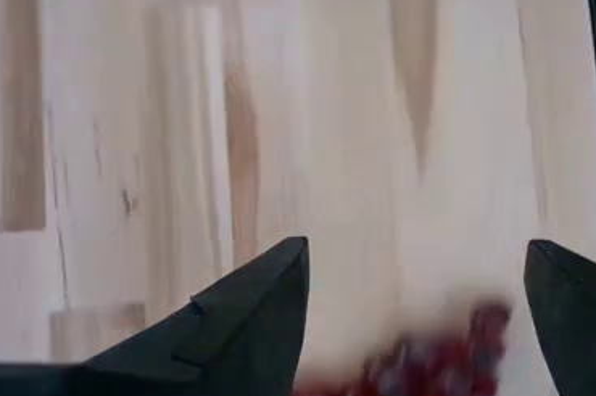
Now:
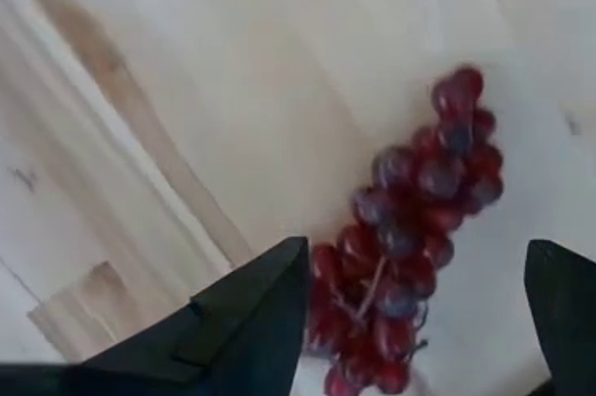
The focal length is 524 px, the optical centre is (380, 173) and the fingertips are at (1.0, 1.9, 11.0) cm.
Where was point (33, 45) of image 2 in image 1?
[200, 109]
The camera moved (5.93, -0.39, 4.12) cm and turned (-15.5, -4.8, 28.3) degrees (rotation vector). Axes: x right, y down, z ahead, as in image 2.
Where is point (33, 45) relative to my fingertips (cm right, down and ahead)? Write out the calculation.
Same point in image 1: (200, 109)
Lens distortion: small
Corrected for the turn = (200, 109) rotated by (15.5, 4.8, -28.3) degrees = (195, 54)
Parallax in x = 195 - 33 = 162 px
Pixels from centre = 195 - 380 = -185 px
Depth = (focal length * move right - pixels from centre * move ahead) / parallax = (524 * 5.93 - (-185) * 4.12) / 162 = (3107.32 - (-762.2)) / 162 = 3869.52 / 162 = 23.9 cm
Right of the camera ≈ -16.1 cm
Down from the camera ≈ -5.9 cm
From the fingertips = (right, down, depth) - fingertips = (-16.1, -5.9, 23.9) - (1.0, 1.9, 11.0) = (-17.1, -7.8, 12.9) cm
Between the fingers? no
